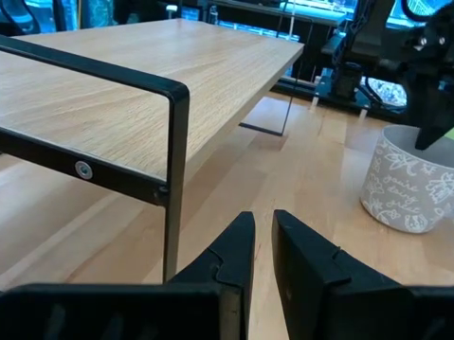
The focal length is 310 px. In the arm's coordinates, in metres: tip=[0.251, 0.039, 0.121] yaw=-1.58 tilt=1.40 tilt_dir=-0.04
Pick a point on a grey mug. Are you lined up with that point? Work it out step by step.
Grey mug: pixel (416, 179)
Where the gripper would land if lowered straight down: below the picture
Gap right in the picture ≈ 0.192 m
Gap up in the picture ≈ 0.189 m
Picture right, in the arm's axes = (cos(yaw), sin(yaw)) = (cos(-1.58), sin(-1.58)) = (-0.009, -1.000)
Picture up, in the arm's axes = (-sin(yaw), cos(yaw)) = (1.000, -0.009)
Move = gap right × picture right + gap up × picture up = 0.192 × (-0.009, -1.000) + 0.189 × (1.000, -0.009) = (0.187, -0.194) m
New position = tip + move = (0.251, 0.039) + (0.187, -0.194) = (0.438, -0.155) m
Length of the move = √(0.187² + (-0.194)²) = 0.269 m
Lined up (within 0.02 m)? 0.269 ≥ 0.02, so no
